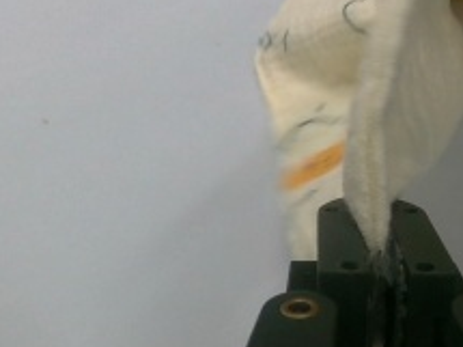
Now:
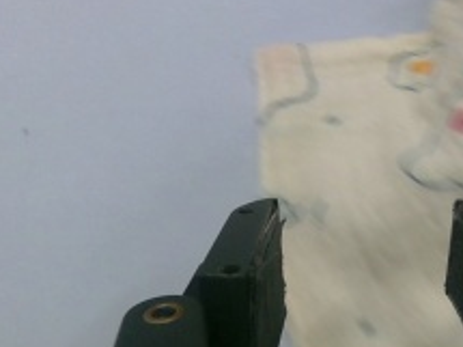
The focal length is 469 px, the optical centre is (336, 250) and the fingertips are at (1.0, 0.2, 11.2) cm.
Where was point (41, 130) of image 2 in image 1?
[58, 119]
